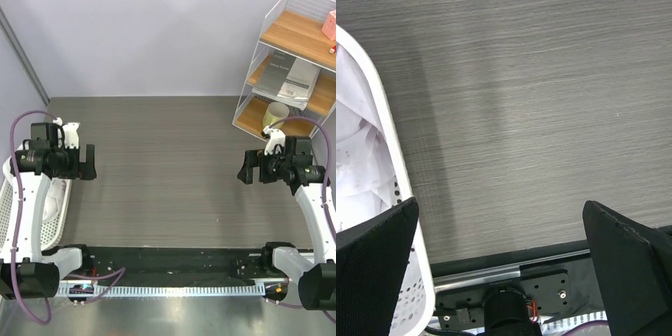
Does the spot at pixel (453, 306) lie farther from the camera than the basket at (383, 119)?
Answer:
yes
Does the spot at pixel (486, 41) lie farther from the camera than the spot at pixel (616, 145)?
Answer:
no
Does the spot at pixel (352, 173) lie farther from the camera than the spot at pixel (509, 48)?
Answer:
no
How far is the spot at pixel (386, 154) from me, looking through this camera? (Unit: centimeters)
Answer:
approx. 28.7 centimeters
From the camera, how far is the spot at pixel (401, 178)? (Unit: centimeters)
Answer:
approx. 25.9 centimeters
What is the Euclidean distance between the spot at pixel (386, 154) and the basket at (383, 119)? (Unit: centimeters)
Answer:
approx. 5.5 centimeters
